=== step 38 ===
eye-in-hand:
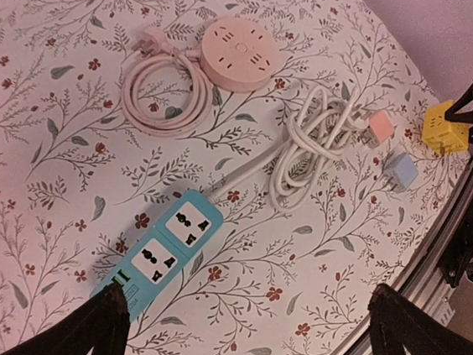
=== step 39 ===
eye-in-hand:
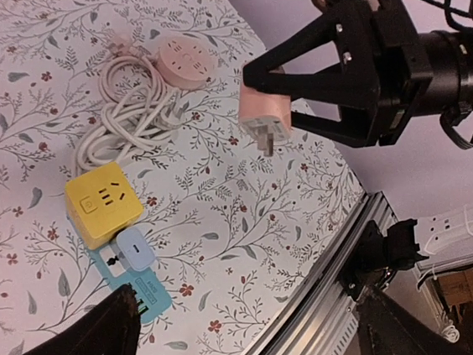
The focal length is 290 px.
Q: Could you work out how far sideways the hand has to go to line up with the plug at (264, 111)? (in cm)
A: 1.0 centimetres to the right.
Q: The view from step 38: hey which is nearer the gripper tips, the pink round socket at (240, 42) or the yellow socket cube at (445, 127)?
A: The pink round socket.
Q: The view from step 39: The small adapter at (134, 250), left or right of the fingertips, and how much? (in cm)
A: 10.9 centimetres to the left.
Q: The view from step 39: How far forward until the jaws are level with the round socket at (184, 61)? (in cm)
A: Around 41.3 centimetres.
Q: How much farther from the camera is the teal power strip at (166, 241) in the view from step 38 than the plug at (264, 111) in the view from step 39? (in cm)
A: 9.1 centimetres.
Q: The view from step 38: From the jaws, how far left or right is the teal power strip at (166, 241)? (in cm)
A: 7.8 centimetres to the left.
